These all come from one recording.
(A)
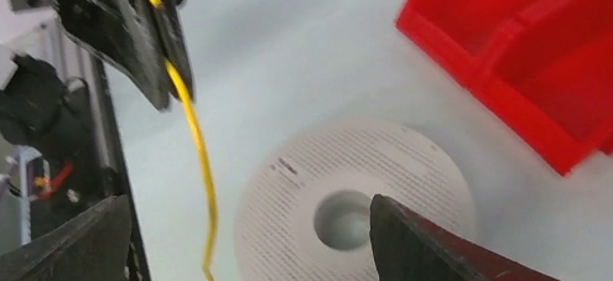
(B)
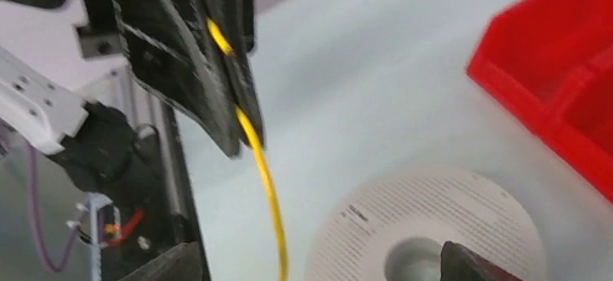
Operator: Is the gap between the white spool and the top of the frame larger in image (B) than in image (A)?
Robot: Yes
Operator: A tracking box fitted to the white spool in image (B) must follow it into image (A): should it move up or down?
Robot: Up
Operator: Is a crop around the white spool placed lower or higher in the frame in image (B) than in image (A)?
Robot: Lower
